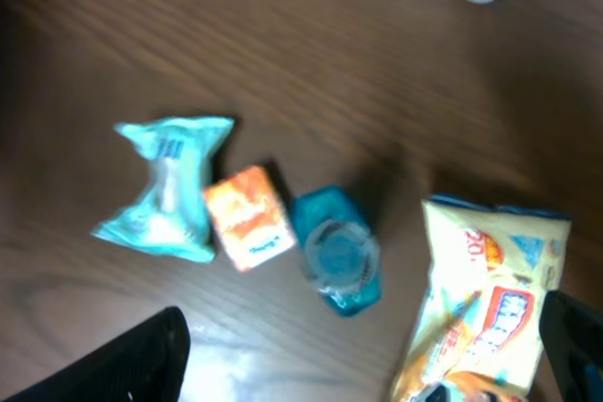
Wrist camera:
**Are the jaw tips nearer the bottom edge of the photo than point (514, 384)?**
no

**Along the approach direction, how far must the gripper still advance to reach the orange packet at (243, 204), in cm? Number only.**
19.1

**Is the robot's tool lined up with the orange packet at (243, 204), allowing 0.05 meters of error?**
no

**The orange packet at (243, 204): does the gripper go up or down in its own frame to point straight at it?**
down

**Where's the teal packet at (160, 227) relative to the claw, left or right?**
left

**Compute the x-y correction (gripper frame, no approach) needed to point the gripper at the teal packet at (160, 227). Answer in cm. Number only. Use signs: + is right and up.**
[-15.0, -6.3]

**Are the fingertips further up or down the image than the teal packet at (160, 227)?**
down

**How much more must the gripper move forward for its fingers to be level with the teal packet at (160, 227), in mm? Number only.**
170

